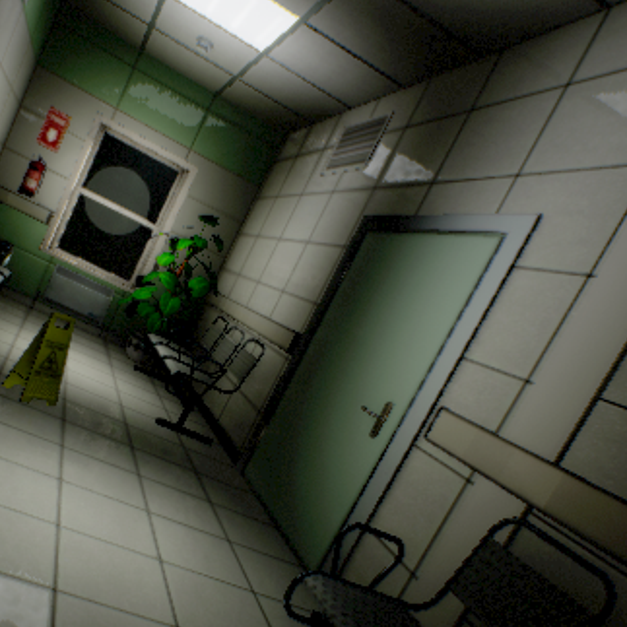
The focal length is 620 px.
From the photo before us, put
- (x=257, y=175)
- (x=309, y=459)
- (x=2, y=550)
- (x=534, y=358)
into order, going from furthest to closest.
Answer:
(x=257, y=175)
(x=309, y=459)
(x=534, y=358)
(x=2, y=550)

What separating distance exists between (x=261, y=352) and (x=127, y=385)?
1378mm

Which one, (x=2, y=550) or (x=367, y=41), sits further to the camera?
(x=367, y=41)

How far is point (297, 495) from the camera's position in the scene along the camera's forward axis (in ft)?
12.7

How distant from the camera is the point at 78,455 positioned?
3.37m

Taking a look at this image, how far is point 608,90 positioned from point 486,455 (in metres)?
1.81

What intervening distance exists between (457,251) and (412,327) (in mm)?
468

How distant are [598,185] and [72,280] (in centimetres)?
598

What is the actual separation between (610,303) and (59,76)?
662cm

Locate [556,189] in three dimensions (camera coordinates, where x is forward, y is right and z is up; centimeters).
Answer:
(330, 109, 55)

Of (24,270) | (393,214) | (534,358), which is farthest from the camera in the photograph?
(24,270)

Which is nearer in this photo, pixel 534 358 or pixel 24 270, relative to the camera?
pixel 534 358

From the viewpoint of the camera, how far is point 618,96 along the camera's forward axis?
3.27 meters

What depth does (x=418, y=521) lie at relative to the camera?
2.94 m

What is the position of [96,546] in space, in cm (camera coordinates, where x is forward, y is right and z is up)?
(246, -94, -101)

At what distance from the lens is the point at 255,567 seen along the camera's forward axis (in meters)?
3.14

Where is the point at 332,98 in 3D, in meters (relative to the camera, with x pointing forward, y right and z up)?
(6.33, 0.10, 1.99)

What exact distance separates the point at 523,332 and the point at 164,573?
192 centimetres

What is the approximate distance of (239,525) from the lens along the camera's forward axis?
3.65 m

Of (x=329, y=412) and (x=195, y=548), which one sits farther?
(x=329, y=412)

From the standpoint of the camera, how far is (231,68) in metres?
6.71

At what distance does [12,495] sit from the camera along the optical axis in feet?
8.16

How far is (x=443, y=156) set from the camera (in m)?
4.41
